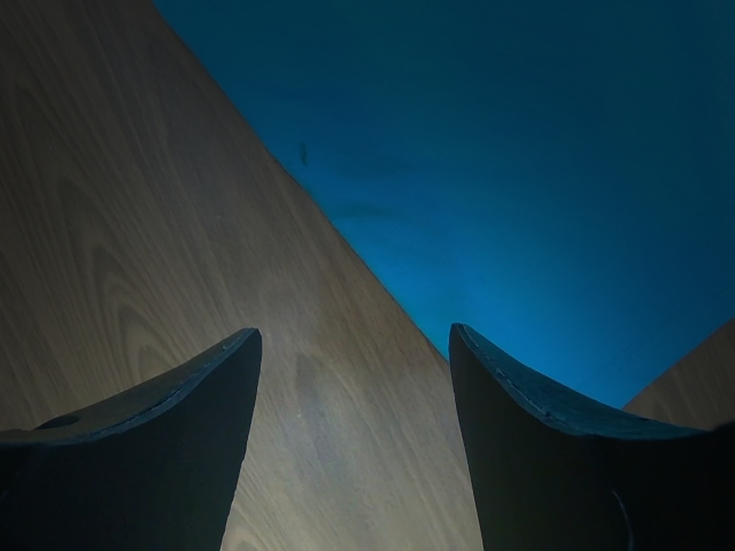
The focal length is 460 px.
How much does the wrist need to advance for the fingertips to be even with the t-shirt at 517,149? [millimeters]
91 mm

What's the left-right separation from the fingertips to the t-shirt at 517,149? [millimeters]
right 71 mm

